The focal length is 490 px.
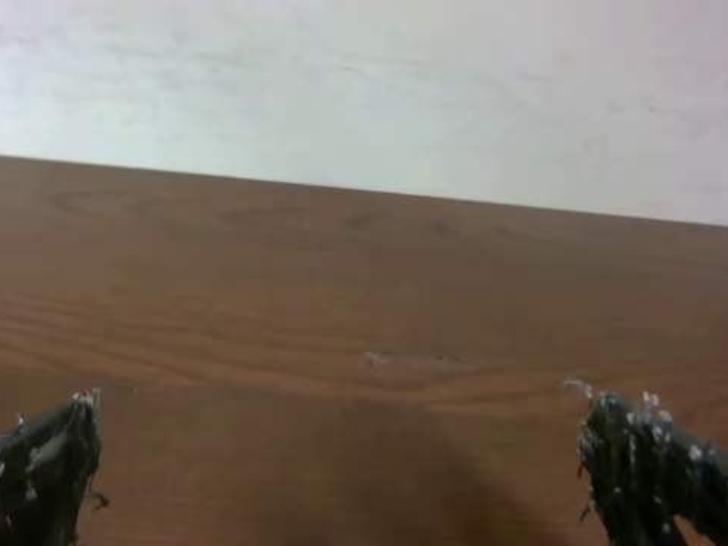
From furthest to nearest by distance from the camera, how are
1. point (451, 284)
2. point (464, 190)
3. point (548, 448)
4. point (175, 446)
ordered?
point (464, 190) > point (451, 284) > point (548, 448) > point (175, 446)

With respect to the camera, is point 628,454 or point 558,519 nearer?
point 628,454

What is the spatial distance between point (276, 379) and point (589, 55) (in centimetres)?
47.7

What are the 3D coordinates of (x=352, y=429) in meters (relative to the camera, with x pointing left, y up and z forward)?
(0.008, -0.097, 0.306)

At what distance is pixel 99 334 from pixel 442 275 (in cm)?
29.6

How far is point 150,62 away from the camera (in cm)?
54.2

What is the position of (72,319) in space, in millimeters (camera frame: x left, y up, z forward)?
(222, -35, 357)

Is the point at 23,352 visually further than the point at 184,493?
Yes

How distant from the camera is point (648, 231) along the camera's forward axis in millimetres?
601

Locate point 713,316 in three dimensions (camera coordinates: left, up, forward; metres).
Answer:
(-0.312, -0.039, 0.461)

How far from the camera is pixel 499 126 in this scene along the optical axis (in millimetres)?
583

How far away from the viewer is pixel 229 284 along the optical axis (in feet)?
1.371

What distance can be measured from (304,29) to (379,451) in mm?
442

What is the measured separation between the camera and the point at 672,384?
37.7 cm

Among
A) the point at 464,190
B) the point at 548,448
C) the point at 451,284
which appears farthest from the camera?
the point at 464,190

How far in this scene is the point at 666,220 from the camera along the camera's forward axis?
24.96 inches

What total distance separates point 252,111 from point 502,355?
39.7 cm

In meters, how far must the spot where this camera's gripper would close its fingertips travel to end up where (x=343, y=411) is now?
0.228

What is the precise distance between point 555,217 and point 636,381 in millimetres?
276

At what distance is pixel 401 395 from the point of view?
1.100ft

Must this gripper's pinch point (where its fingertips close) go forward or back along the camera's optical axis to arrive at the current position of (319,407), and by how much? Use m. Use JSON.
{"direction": "forward", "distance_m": 0.223}

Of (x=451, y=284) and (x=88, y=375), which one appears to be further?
(x=451, y=284)

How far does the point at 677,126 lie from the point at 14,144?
0.803 m

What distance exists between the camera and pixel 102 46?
0.532 m

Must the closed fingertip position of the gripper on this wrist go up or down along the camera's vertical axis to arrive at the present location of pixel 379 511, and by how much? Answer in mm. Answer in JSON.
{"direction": "down", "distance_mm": 93}

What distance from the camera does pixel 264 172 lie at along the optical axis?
2.013ft

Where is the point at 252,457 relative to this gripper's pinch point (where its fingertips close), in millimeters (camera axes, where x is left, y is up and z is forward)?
(58, -72, 185)
